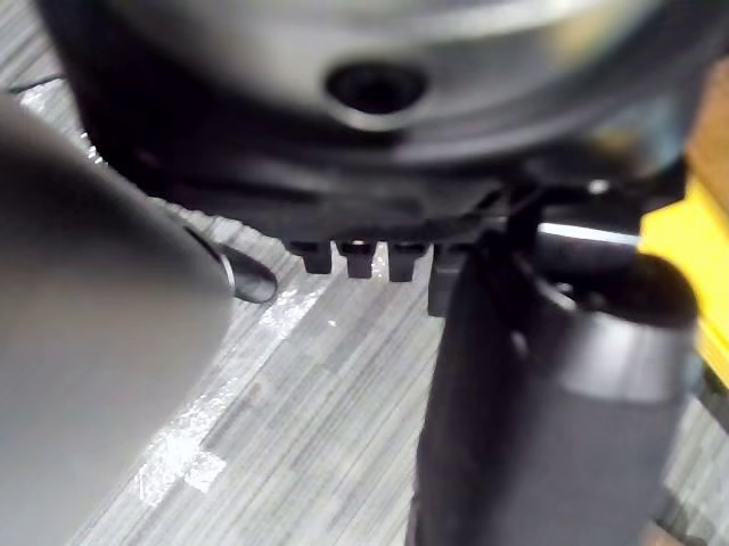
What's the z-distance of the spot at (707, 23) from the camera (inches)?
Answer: 1.4 inches
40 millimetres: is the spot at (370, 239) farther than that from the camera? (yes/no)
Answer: yes
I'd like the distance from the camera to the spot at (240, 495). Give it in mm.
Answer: 583 millimetres
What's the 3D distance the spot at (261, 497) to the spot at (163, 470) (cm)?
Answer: 16.5 centimetres
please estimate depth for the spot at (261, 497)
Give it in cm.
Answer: 59.0 centimetres
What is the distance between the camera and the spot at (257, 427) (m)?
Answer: 0.588 metres
